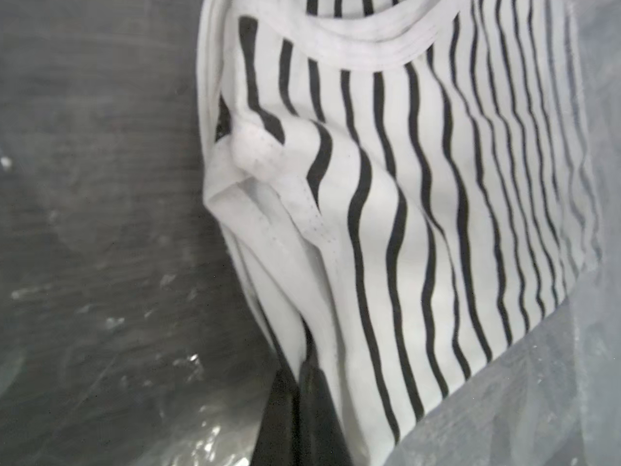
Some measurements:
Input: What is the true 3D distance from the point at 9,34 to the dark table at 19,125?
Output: Between the point at 9,34 and the dark table at 19,125, the distance is 2.1 centimetres.
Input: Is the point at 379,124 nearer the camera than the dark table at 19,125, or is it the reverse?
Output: Looking at the point at 379,124 and the dark table at 19,125, what sits nearer the lens is the dark table at 19,125.
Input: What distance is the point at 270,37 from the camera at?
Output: The estimated depth of the point at 270,37 from the camera is 10.5 centimetres.
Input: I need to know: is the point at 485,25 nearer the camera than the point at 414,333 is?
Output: No
